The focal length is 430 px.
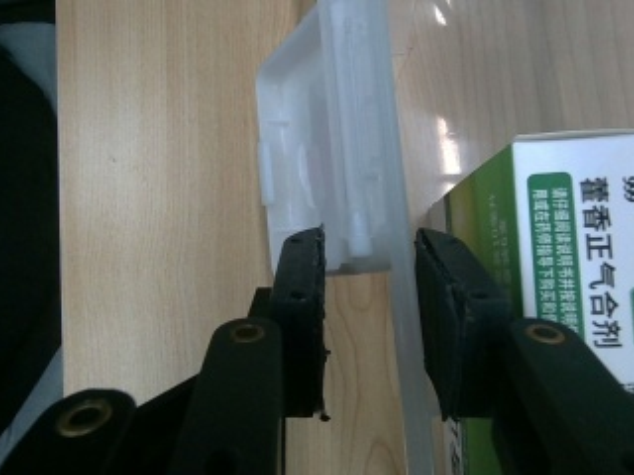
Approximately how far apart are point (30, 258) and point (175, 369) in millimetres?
141

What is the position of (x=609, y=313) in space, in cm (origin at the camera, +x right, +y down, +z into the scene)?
(5.7, 1.5, 8.2)

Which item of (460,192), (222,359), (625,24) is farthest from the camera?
(625,24)

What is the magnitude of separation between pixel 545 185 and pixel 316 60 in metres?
0.056

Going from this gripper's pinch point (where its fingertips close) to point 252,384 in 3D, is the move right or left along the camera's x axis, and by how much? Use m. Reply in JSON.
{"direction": "left", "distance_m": 0.021}

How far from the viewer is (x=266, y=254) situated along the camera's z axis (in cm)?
18.5

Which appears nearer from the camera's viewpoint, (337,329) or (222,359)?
(222,359)

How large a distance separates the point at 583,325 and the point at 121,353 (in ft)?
0.572

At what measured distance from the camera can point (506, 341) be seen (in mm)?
67

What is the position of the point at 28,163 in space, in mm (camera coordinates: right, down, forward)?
(-171, -44, 260)

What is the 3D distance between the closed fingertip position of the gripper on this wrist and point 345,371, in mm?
82

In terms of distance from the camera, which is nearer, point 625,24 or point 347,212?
point 347,212

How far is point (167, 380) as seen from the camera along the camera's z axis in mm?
184

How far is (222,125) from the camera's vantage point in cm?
19.1

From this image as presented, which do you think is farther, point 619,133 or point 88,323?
point 88,323

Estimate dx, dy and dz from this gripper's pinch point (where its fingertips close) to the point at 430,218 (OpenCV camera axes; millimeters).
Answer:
(35, -14, 67)

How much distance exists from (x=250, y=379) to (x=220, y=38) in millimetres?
177

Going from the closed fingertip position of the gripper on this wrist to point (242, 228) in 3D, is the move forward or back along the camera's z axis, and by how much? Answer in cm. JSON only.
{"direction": "forward", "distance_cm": 7.4}

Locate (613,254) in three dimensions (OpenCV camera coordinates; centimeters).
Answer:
(5.8, 0.3, 8.2)

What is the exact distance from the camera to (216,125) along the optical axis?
0.191 meters

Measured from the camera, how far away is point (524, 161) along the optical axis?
86 millimetres

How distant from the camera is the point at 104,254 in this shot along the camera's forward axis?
19.1 centimetres

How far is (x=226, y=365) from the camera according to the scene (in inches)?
2.43

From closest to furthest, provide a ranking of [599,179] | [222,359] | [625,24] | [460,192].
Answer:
[222,359] → [599,179] → [460,192] → [625,24]

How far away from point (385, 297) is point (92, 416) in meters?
0.134

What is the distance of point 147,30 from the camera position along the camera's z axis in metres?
0.197

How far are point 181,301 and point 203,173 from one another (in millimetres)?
56
